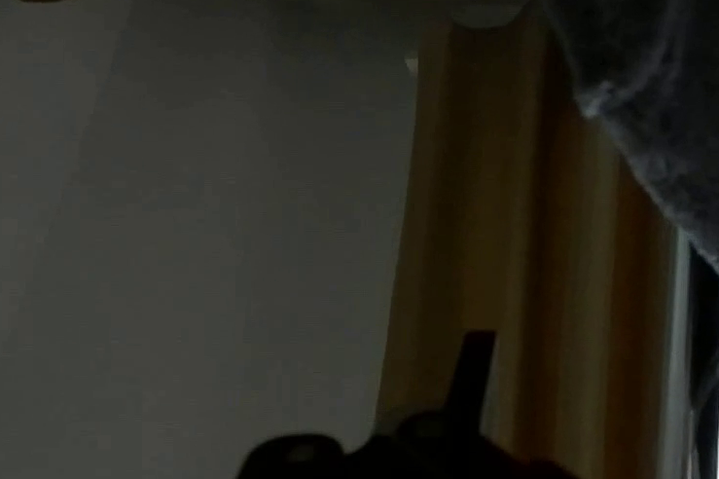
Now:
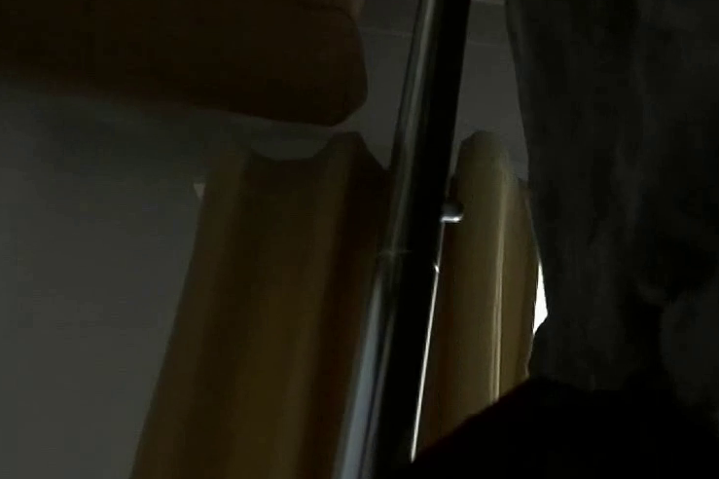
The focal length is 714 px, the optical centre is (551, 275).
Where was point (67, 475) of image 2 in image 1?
[336, 321]
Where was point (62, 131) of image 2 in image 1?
[286, 14]
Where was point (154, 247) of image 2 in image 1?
[375, 121]
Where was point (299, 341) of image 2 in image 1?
[513, 207]
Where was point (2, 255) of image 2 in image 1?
[258, 134]
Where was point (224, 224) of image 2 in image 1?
[436, 98]
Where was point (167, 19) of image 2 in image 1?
out of view
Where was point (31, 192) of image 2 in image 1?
[271, 75]
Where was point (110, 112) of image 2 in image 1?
out of view
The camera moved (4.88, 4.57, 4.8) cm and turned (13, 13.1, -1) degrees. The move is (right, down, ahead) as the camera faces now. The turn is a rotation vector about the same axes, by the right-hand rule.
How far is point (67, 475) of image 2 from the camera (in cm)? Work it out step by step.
Match in image 1: (336, 321)
Lens distortion: small
With the camera's turn undone = (336, 321) rotated by (-13, -13.1, 1) degrees = (123, 498)
Parallax in x = 123 - 67 = 56 px
Pixels from centre = 123 - 551 = -428 px
Depth = (focal length · move right - pixels from centre · move ahead) / parallax = (714 · 4.88 - (-428) · 4.8) / 56 = (3484.32 - (-2054.4)) / 56 = 5538.72 / 56 = 98.9 cm
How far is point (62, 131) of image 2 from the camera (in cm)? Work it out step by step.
Match in image 1: (286, 14)
Lens distortion: small
With the camera's turn undone = (286, 14) rotated by (-13, -13.1, 1) degrees = (106, 161)
Parallax in x = 106 - 62 = 44 px
Pixels from centre = 106 - 551 = -445 px
Depth = (focal length · move right - pixels from centre · move ahead) / parallax = (714 · 4.88 - (-445) · 4.8) / 44 = (3484.32 - (-2136)) / 44 = 5620.32 / 44 = 127.7 cm
